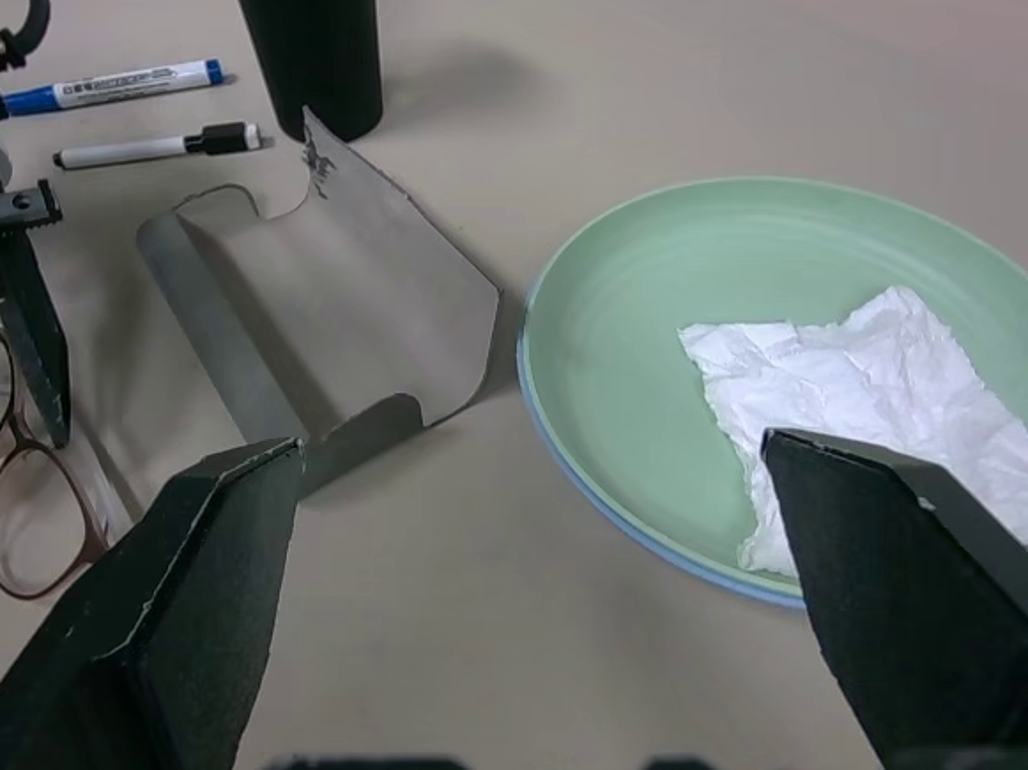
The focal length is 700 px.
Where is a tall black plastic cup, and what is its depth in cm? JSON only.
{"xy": [287, 7], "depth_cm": 32.5}
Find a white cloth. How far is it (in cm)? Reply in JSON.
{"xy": [883, 376], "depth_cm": 25.1}
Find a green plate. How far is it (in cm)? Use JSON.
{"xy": [742, 250], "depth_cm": 30.2}
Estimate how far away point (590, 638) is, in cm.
21.8
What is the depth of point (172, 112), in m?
0.420
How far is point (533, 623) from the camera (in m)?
0.222
